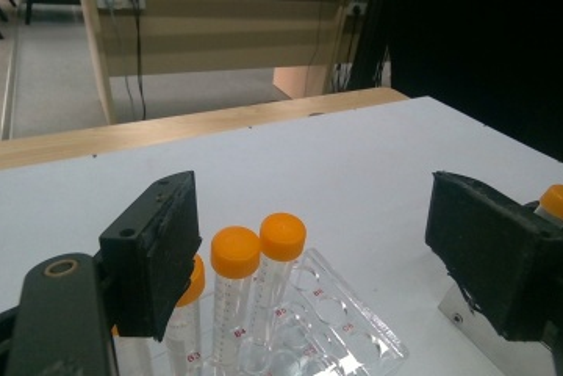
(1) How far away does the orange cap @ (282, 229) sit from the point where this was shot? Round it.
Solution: The depth is 6 in.
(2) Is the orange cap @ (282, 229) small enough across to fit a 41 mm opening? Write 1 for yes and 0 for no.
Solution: 1
